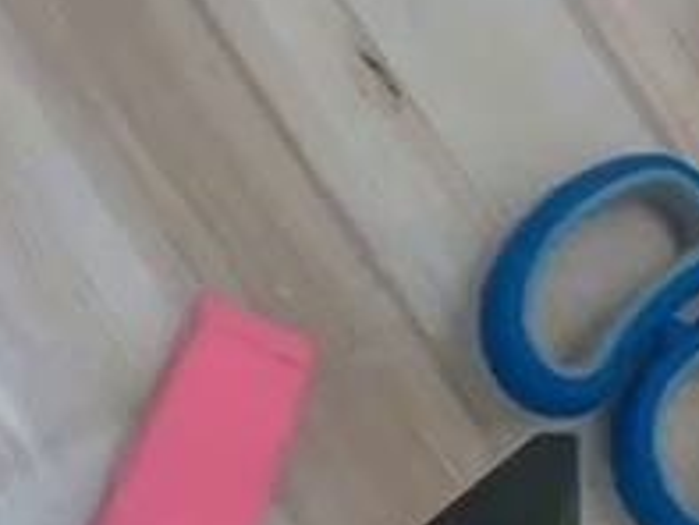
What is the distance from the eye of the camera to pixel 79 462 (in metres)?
0.169

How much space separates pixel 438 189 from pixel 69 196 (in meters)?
0.065

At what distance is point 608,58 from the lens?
9.61 inches

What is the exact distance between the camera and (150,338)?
0.179 meters

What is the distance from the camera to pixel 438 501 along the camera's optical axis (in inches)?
7.53

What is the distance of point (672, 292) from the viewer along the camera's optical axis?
0.701ft

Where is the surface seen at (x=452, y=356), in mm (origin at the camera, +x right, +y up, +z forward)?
(19, -16, 201)

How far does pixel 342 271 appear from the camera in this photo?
0.197 metres

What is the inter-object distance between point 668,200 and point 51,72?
0.118 m

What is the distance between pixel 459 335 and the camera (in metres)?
0.204

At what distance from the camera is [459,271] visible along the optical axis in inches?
8.20

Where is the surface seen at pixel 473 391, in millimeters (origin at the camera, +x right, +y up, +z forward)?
(22, -23, 201)

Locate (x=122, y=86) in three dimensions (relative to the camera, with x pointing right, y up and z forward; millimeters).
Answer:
(-34, 27, 191)

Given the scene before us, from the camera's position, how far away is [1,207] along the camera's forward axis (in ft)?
0.580
